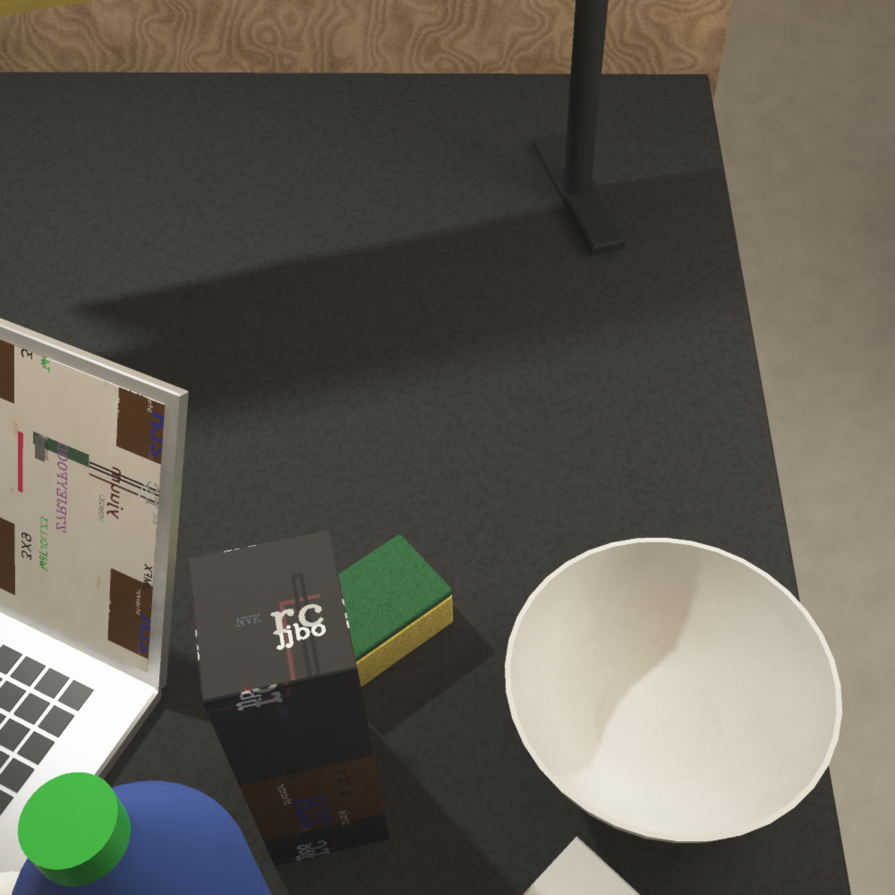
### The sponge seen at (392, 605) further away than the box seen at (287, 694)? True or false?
True

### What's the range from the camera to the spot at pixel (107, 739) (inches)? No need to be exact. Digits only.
27

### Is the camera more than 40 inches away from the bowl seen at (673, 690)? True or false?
False

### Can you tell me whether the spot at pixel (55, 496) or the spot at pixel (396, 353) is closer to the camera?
spot at pixel (55, 496)

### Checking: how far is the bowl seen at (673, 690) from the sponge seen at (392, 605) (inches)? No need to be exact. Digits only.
7

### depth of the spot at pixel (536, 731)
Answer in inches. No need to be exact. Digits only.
25

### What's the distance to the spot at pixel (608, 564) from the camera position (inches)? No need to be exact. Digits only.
27

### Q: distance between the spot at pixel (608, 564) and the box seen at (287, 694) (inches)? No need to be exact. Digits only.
11

